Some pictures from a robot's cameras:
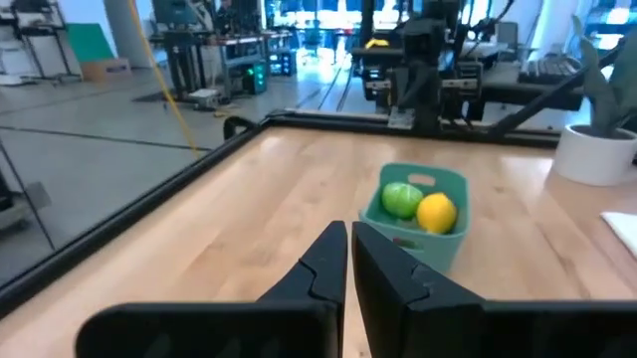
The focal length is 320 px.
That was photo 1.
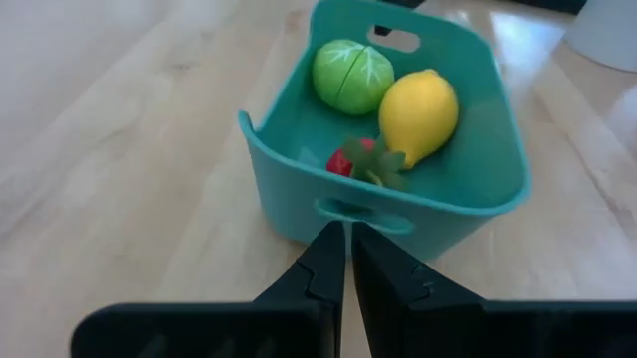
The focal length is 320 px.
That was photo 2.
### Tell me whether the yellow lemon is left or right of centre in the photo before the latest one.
Right.

